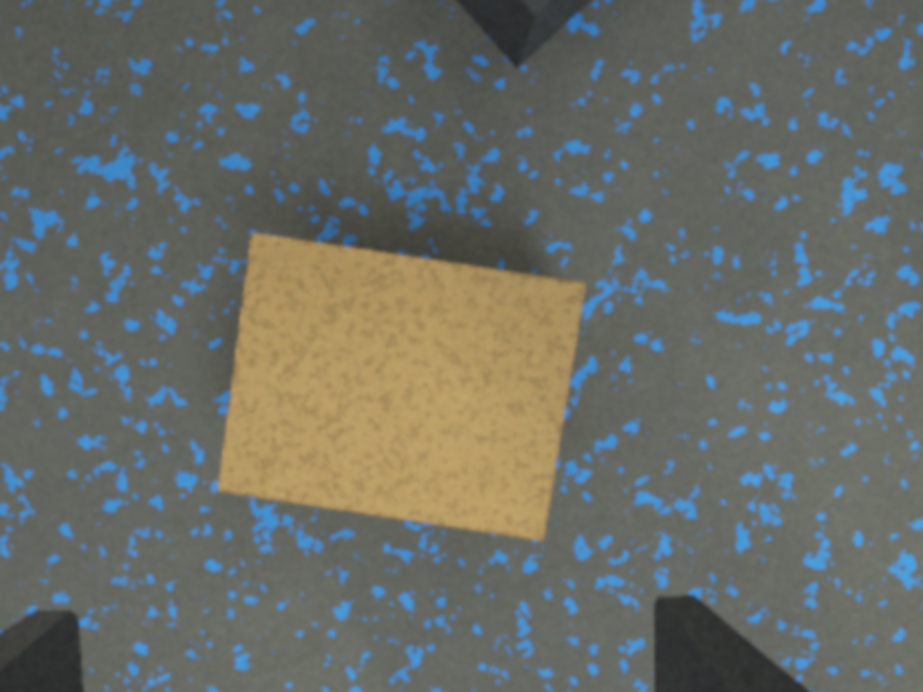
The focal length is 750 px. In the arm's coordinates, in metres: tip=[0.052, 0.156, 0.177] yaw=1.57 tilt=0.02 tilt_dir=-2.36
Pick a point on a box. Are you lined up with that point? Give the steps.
Box: pixel (399, 386)
Spot straight below the gripper: (411, 442)
Offset right in the picture ≈ -0.003 m
Offset up in the picture ≈ 0.016 m
Picture right, in the arm's axes = (cos(yaw), sin(yaw)) = (cos(1.57), sin(1.57)) = (0.001, 1.000)
Picture up, in the arm's axes = (-sin(yaw), cos(yaw)) = (-1.000, 0.001)
Move = offset right * picture right + offset up * picture up = -0.003 * (0.001, 1.000) + 0.016 * (-1.000, 0.001) = (-0.016, -0.003) m
Goal = tip + move = (0.052, 0.156) + (-0.016, -0.003) = (0.036, 0.153) m
Length of the move = sqrt((-0.016)^2 + (-0.003)^2) = 0.016 m
Lined up (within 0.02 m)? 0.016 < 0.02, so yes
